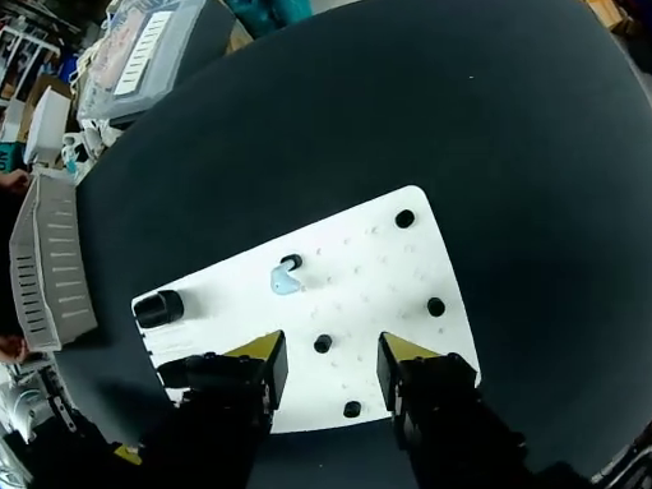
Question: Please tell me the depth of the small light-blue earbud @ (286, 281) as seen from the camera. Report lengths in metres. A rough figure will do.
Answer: Approximately 0.16m.

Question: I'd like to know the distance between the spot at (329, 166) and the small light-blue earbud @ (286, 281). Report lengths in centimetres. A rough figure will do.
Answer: The distance is about 9cm.

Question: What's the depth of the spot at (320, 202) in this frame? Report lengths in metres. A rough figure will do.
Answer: It's about 0.19m away.

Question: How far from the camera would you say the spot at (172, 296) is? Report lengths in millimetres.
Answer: I'd say 190mm.

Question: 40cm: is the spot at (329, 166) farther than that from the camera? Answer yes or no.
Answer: no

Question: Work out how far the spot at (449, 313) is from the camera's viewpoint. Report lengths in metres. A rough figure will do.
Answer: The depth is 0.16m.

